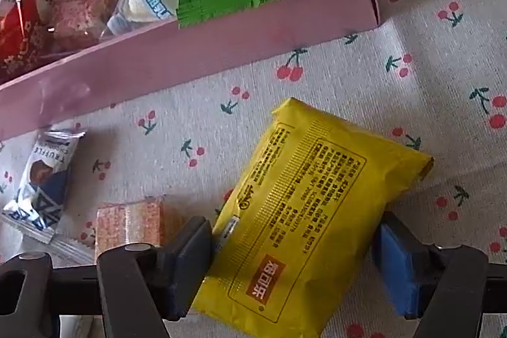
- The yellow packet at (x=304, y=225) — how wide is it in reality? Answer in centimetres. Tell me briefly.
- Looks like 4.2 centimetres.
- Can you estimate how long the yellow packet at (x=304, y=225) is? Answer in centimetres. Tell me briefly.
- Estimated 6.7 centimetres.
- Give me the range from the camera to the yellow packet at (x=304, y=225). Answer in centimetres. Tell me briefly.
- Somewhere near 12.8 centimetres.
